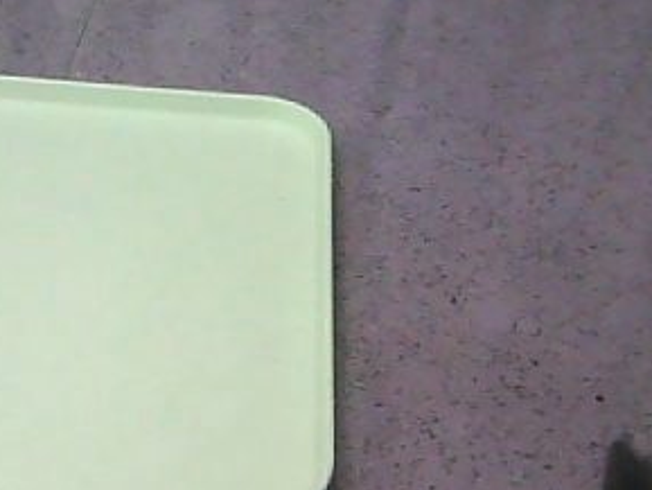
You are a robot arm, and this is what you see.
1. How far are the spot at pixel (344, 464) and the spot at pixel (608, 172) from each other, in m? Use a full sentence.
The direct distance between the spot at pixel (344, 464) and the spot at pixel (608, 172) works out to 0.229 m.
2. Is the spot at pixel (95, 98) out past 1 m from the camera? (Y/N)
N
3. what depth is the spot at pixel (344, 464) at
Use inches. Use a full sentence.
Relative to the camera, the spot at pixel (344, 464) sits at a depth of 14.7 in.
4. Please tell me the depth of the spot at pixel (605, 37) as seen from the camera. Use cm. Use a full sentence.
Relative to the camera, the spot at pixel (605, 37) sits at a depth of 64.3 cm.
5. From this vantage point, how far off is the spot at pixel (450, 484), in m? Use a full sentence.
The spot at pixel (450, 484) sits 0.371 m from the camera.
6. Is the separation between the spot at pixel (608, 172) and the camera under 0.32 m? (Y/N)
N
